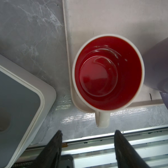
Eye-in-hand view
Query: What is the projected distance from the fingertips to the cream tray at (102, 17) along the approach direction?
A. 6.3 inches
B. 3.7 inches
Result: A
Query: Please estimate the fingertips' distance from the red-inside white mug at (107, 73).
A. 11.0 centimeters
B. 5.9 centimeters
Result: A
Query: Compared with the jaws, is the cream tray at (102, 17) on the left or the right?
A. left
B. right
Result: B
